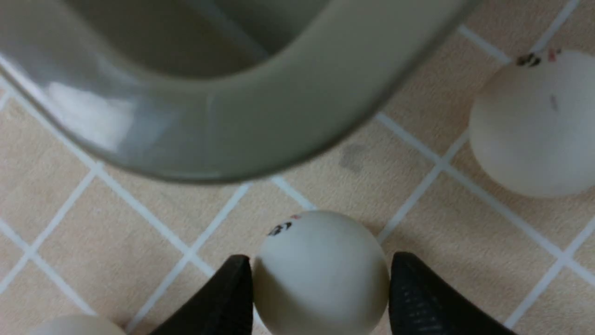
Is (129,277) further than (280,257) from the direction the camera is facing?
Yes

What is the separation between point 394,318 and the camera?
0.363 ft

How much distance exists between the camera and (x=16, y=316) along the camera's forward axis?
0.514ft

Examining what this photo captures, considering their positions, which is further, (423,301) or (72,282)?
(72,282)

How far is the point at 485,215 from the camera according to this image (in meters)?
0.140

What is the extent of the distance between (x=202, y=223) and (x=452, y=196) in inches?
3.45

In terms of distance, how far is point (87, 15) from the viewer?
6.3 centimetres

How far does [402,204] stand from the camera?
0.144m

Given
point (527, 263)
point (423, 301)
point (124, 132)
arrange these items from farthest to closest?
point (527, 263), point (423, 301), point (124, 132)

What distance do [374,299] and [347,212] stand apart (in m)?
0.043

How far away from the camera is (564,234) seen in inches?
5.40

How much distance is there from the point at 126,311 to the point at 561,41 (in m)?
0.177

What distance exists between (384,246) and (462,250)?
26 millimetres

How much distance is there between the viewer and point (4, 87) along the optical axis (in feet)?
0.543

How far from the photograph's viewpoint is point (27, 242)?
159 millimetres

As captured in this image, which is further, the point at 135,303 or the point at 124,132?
the point at 135,303

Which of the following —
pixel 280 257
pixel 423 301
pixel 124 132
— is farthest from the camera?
pixel 280 257

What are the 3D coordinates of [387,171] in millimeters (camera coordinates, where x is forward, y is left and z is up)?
(145, -28, 1)

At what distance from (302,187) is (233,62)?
0.158 ft

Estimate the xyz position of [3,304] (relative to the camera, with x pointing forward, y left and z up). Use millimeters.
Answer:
(158, 114, -49)

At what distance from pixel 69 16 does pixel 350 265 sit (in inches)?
3.11

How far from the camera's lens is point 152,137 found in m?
0.059

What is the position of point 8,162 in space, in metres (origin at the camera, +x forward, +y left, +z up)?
(0.162, 0.115, 0.005)
